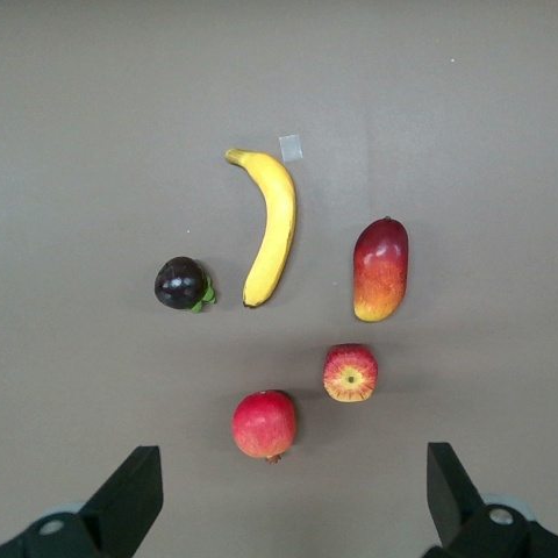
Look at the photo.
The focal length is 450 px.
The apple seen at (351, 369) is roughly 6.1 cm across.
